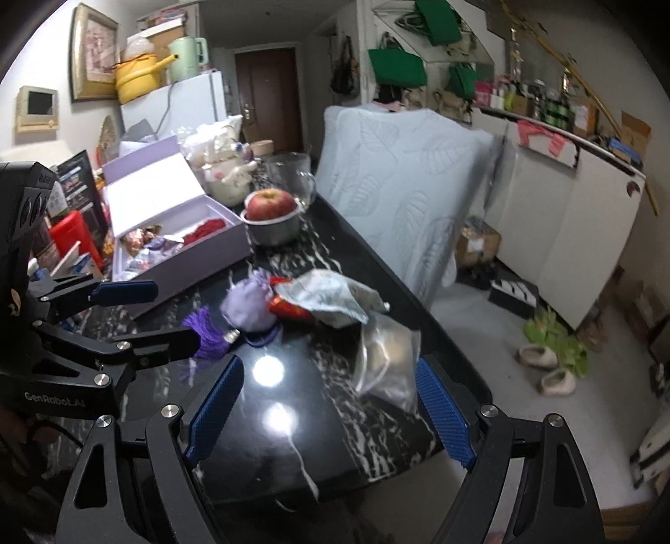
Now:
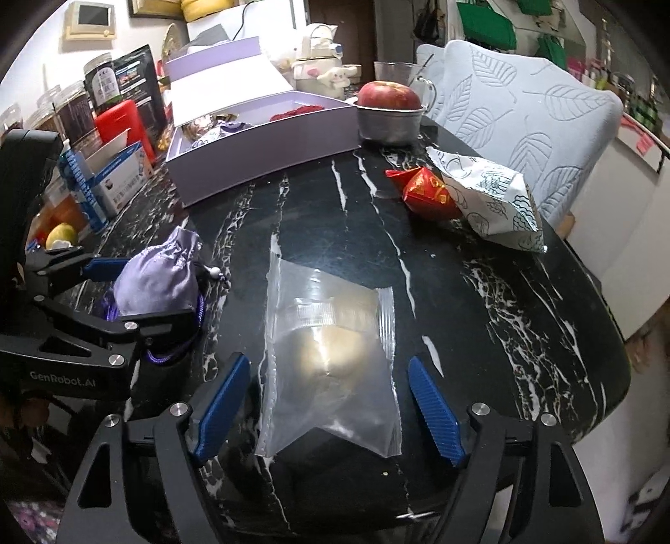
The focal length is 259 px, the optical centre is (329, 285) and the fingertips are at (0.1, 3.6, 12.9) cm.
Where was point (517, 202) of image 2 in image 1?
[347, 306]
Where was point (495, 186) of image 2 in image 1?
[329, 299]
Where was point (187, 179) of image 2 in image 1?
[130, 301]
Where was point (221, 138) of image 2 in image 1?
[149, 265]
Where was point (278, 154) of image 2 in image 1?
[191, 272]
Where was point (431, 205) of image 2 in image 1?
[291, 315]
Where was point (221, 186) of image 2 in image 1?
[155, 302]
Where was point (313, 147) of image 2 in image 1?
[215, 263]
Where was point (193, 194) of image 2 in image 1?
[137, 309]
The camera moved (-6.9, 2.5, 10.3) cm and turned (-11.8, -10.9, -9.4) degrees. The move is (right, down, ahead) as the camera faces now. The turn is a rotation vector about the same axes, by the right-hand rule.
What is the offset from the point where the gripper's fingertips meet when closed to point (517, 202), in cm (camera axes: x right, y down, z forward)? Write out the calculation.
In image 1: (347, 306)
Lens distortion: too large to triangulate
Estimated depth ≈ 11.6 cm
Right of the camera ≈ 11.0 cm
Down from the camera ≈ -4.9 cm
Offset = (right, down, depth) - fingertips = (11.0, -4.9, 11.6) - (0.1, 3.6, 12.9) = (10.9, -8.5, -1.3) cm
Would the fingertips close on that exact spot? no
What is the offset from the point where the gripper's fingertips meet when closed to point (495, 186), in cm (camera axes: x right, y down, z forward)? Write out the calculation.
In image 1: (329, 299)
Lens distortion: too large to triangulate
Estimated depth ≈ 12.5 cm
Right of the camera ≈ 10.1 cm
Down from the camera ≈ -6.1 cm
Offset = (right, down, depth) - fingertips = (10.1, -6.1, 12.5) - (0.1, 3.6, 12.9) = (10.0, -9.7, -0.4) cm
Would the fingertips close on that exact spot? no
